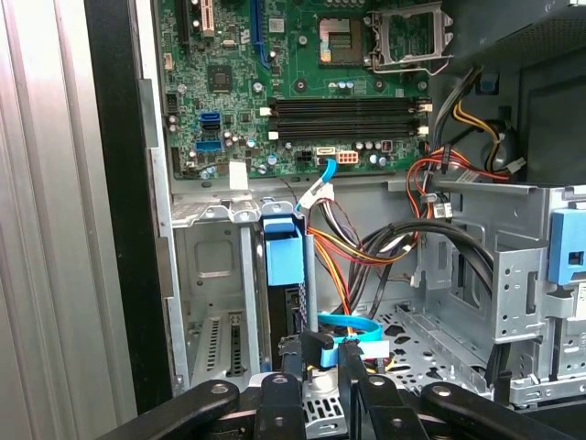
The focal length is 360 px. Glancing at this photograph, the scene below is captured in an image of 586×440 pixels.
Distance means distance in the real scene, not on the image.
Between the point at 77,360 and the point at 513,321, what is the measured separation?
0.38 m

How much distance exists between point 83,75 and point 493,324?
38.2cm

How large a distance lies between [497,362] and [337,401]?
11.7 cm

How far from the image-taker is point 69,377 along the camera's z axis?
0.35m

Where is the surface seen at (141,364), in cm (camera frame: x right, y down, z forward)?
(-7.8, 7.2, 18.5)

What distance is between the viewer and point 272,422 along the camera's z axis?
8.8cm

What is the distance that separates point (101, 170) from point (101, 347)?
173mm

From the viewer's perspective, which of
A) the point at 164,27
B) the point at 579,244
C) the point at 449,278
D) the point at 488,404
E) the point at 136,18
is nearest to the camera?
the point at 488,404

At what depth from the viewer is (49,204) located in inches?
12.95

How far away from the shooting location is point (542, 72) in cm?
34.8

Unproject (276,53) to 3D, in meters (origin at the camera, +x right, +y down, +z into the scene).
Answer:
(-0.014, -0.154, 0.324)

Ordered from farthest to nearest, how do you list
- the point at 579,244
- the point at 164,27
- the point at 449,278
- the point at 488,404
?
the point at 449,278 → the point at 164,27 → the point at 579,244 → the point at 488,404

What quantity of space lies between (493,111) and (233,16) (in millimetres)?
277

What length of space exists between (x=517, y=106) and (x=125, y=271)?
404mm

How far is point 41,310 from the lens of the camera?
341 mm

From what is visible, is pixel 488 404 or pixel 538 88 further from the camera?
pixel 538 88

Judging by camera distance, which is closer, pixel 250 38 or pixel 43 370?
pixel 250 38

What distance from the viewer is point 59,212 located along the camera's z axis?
331 millimetres

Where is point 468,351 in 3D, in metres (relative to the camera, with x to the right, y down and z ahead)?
(0.148, 0.107, 0.303)

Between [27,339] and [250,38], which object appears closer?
[250,38]

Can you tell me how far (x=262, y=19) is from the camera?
0.32 meters

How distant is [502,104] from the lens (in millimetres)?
375

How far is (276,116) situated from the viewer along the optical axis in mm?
326
